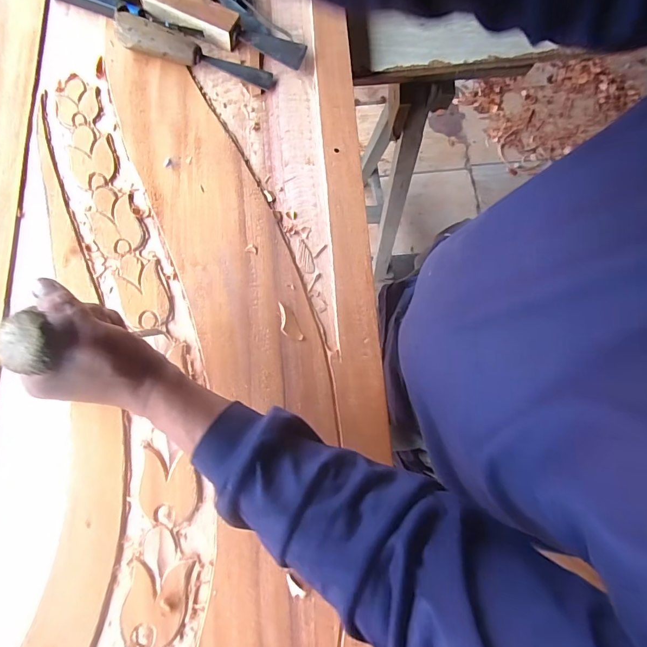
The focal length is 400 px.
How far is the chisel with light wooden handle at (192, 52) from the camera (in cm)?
49.5
